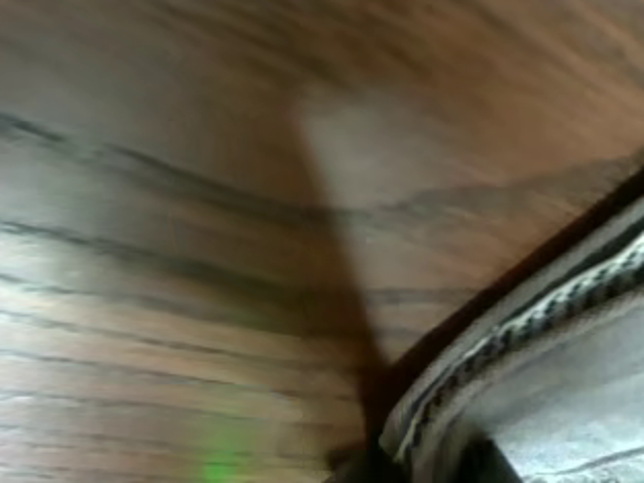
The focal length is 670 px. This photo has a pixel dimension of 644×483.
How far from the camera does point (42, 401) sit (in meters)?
0.08

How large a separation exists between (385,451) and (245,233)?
0.142 feet

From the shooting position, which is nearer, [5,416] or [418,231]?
[418,231]

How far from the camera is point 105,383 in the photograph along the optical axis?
76mm

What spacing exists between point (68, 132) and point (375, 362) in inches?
1.67

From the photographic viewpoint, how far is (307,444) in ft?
0.31

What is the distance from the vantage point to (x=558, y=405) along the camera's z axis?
8.1cm

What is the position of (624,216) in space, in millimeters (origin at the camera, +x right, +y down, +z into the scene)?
(27, -2, 57)

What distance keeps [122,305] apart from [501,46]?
41mm

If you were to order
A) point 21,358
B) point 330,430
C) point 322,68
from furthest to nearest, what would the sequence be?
point 330,430, point 21,358, point 322,68

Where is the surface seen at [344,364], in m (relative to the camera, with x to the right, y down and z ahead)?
(0.003, 0.014, 0.077)

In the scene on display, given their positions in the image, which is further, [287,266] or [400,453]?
[400,453]

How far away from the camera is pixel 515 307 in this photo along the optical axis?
0.07 meters

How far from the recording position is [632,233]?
5.8 cm

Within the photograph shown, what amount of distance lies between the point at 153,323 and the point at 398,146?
0.03 meters

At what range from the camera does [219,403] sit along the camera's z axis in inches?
3.25

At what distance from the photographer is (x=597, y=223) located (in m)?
0.06

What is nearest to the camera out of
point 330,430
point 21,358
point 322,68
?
point 322,68

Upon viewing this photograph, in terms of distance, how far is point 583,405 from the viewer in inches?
3.20

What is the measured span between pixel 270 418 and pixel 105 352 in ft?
0.08

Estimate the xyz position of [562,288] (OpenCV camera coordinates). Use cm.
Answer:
(2.4, 0.5, 6.5)

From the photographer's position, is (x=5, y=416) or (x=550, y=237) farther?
(x=5, y=416)
